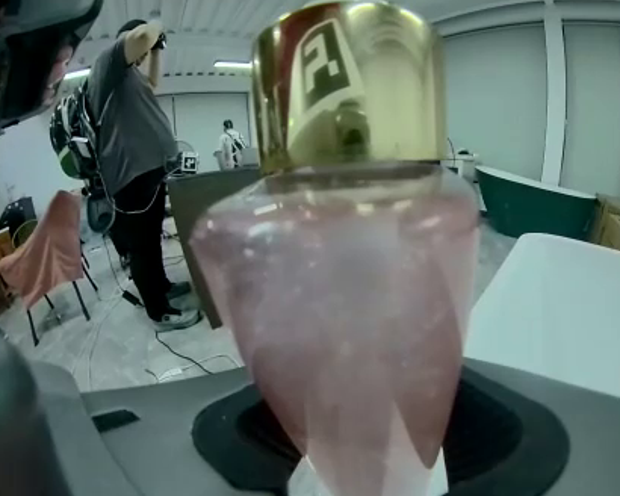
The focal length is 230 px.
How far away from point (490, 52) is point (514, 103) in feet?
2.74

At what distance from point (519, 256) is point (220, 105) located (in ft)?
21.62

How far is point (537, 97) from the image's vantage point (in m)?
1.53

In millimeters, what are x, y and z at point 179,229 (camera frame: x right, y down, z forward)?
(-616, -84, 1066)

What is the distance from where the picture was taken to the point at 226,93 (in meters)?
5.14

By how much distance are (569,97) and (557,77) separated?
0.913 ft

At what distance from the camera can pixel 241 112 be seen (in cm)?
547.3

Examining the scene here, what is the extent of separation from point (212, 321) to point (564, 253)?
1.54 meters

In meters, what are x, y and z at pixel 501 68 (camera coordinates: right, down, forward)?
(2.287, -2.403, 1.785)

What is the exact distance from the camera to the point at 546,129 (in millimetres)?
1516

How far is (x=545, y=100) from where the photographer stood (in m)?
1.47

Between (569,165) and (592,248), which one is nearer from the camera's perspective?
(592,248)

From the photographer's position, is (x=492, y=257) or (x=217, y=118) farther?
(x=217, y=118)

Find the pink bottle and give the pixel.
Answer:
(345,298)

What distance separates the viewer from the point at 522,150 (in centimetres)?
192.1

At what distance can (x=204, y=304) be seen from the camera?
1221 mm

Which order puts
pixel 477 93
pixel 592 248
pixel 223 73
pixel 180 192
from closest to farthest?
pixel 592 248, pixel 180 192, pixel 477 93, pixel 223 73

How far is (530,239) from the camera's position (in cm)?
42.2
